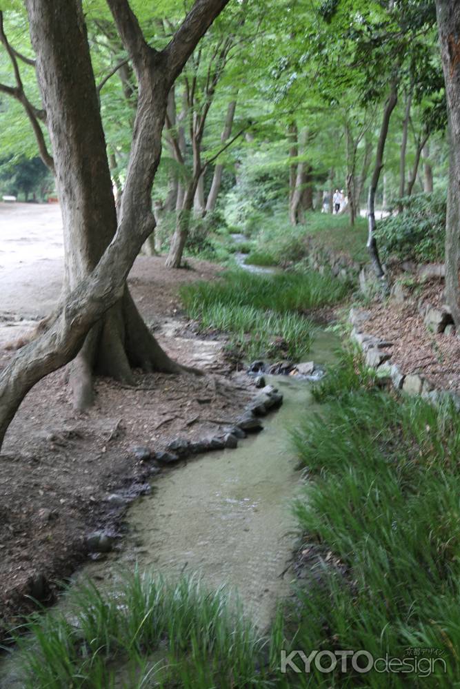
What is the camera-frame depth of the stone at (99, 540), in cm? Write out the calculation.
Edges: (86, 542), (113, 542)
Real size parallel to the image plane ≈ 18.8 cm
Size in the image = 113 − 86 = 27 px
Focal length ≈ 610 px
Depth = focal length × real size ÷ size in the image = 610 × 18.8 ÷ 27 = 424.7 cm
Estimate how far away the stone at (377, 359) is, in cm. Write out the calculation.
Edges: (364, 356), (390, 356)
Real size parallel to the image plane ≈ 32.4 cm
Size in the image = 390 − 364 = 26 px
Depth = focal length × real size ÷ size in the image = 610 × 32.4 ÷ 26 = 760.2 cm
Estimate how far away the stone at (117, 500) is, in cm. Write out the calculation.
Edges: (107, 498), (127, 502)
Real size parallel to the image plane ≈ 16.8 cm
Size in the image = √((127 − 107)² + (502 − 498)²) = 20 px
Depth = focal length × real size ÷ size in the image = 610 × 16.8 ÷ 20 = 512.4 cm
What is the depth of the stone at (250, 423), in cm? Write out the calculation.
Edges: (241, 418), (260, 432)
Real size parallel to the image plane ≈ 25.0 cm
Size in the image = √((260 − 241)² + (432 − 418)²) = 24 px
Depth = focal length × real size ÷ size in the image = 610 × 25.0 ÷ 24 = 635.4 cm
